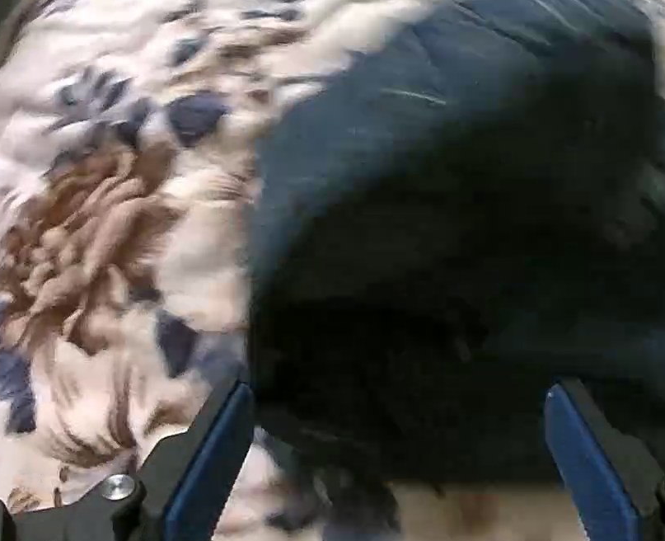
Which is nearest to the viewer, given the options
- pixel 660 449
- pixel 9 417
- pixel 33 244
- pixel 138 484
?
pixel 138 484

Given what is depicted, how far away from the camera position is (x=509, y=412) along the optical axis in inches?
6.27

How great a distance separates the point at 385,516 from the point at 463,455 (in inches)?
1.40

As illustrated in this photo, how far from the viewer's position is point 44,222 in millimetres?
269

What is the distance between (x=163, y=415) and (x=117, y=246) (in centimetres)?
9.9

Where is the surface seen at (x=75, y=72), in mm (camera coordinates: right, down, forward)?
(-200, -143, 321)

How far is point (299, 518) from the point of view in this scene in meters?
0.164

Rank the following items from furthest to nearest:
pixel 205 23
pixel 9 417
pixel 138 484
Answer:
pixel 205 23 > pixel 9 417 > pixel 138 484

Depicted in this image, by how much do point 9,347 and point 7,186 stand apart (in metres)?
0.116

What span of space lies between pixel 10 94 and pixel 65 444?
11.24 inches

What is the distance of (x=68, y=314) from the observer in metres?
0.239

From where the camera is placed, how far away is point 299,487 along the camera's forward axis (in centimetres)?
17.0

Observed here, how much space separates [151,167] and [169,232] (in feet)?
0.164

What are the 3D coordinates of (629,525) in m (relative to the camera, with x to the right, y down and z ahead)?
(0.046, 0.042, 0.062)

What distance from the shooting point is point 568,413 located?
0.306 ft

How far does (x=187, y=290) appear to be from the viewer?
0.237 meters

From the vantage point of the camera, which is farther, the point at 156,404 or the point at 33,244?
the point at 33,244

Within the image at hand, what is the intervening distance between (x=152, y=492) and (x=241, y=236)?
0.180m

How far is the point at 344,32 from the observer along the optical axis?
11.72 inches

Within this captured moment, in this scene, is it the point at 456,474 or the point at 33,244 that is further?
the point at 33,244

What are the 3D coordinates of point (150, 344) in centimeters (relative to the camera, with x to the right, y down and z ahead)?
(-8.7, 3.6, 22.5)

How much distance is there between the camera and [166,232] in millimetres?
254

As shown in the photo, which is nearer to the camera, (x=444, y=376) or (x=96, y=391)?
(x=444, y=376)
